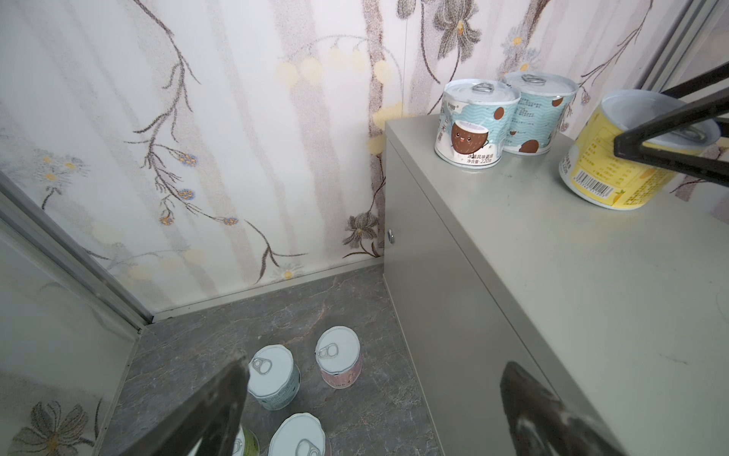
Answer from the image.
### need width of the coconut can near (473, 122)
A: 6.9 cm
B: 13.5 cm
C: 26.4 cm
A

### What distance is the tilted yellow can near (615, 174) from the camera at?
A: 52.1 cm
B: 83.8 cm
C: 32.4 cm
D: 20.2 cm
D

